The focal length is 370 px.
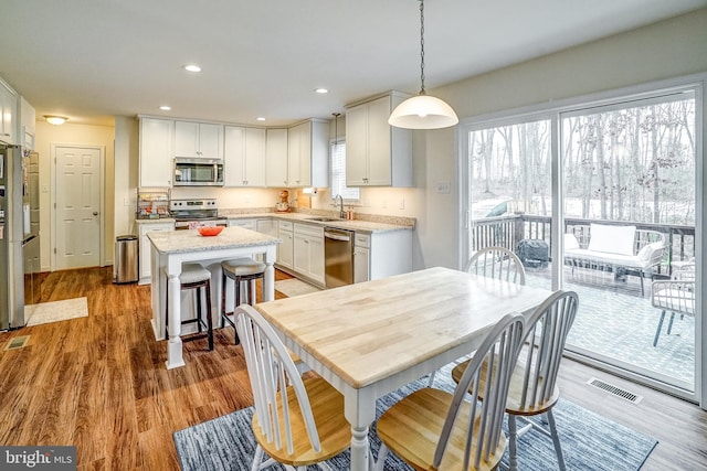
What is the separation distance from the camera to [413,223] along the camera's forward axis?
4.39 meters

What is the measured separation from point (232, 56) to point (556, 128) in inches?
109

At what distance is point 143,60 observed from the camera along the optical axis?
3215mm

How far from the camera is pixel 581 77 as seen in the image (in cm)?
286

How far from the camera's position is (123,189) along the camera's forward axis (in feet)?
18.2

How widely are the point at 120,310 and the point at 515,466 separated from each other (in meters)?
4.25

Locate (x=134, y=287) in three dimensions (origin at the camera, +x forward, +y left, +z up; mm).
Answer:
(5219, 3073, -728)

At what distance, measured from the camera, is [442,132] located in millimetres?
3939

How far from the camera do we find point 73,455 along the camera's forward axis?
6.24 feet

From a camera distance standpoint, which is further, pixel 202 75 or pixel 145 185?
pixel 145 185

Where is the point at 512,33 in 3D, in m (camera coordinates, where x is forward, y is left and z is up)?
(2.67, -1.14, 1.45)

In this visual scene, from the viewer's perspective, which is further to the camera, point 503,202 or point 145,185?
point 145,185

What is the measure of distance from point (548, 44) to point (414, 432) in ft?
9.60

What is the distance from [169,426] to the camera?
2.16m

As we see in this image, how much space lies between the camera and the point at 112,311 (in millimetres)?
4176

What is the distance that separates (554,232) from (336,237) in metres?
2.42

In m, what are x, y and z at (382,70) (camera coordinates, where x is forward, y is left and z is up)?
(3.46, -0.27, 1.54)

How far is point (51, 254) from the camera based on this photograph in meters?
6.08

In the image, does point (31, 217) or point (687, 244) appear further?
point (31, 217)

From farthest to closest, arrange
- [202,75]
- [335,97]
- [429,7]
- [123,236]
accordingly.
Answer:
[123,236] → [335,97] → [202,75] → [429,7]

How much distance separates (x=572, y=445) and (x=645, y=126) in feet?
7.18

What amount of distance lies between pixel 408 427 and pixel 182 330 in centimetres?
265

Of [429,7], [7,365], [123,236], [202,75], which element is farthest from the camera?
[123,236]
